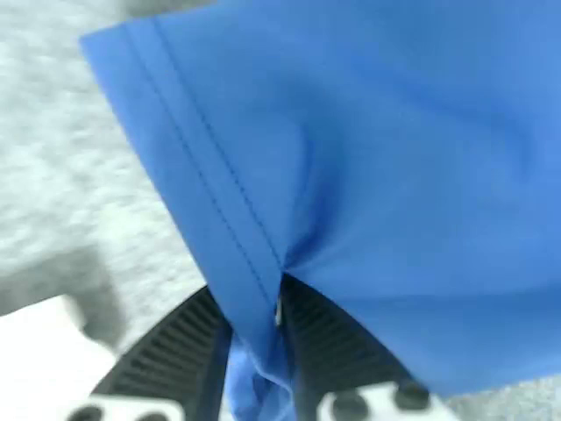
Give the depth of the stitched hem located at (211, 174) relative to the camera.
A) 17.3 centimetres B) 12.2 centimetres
B)

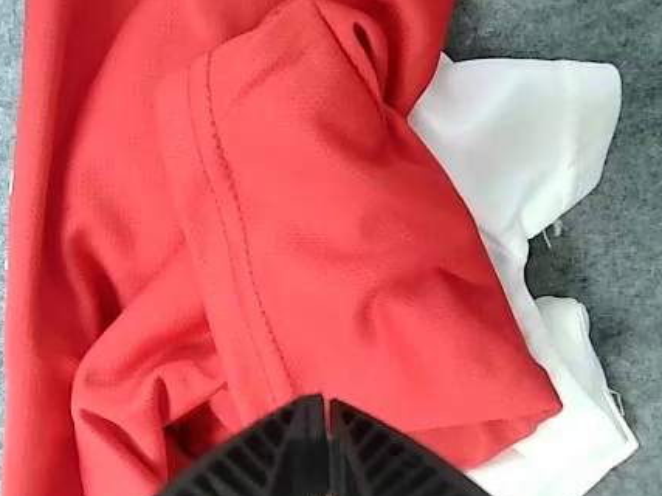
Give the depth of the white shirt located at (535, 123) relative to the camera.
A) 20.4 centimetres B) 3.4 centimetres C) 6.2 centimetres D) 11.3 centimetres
A)

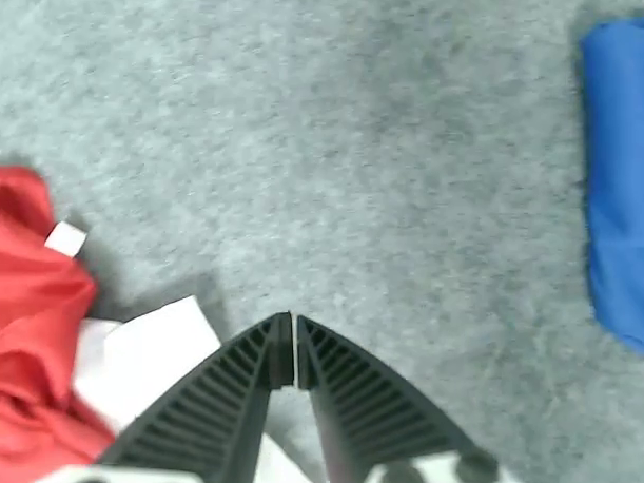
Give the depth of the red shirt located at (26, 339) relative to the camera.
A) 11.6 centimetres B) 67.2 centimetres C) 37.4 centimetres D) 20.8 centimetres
D)

